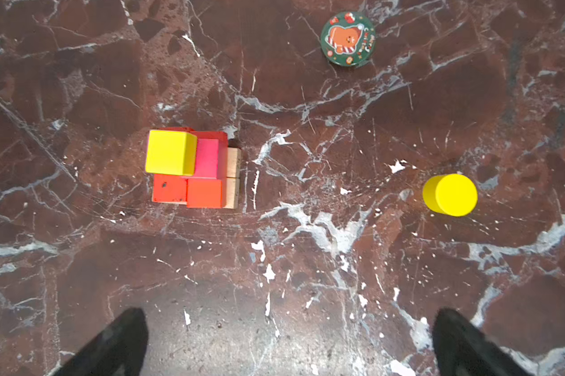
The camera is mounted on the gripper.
**To crop this photo so the round badge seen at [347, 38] stays in but the yellow cylinder seen at [448, 191] is cut off, which side should I trim from, left or right?
Options: right | left**
right

**Turn the image a quarter turn counterclockwise. Which of the yellow cylinder seen at [448, 191] or the round badge would then be further right?
Options: the yellow cylinder | the round badge**
the yellow cylinder

**Suppose a light puff of air blows the yellow cylinder seen at [448, 191] slightly toward the camera's right. Do the yellow cylinder seen at [448, 191] and the round badge end up further apart or closer together?
Options: closer together | further apart**
further apart

**Trimming the picture strip by strip from its top, does the yellow cylinder seen at [448, 191] survive longer than the round badge?
Options: yes | no**
yes

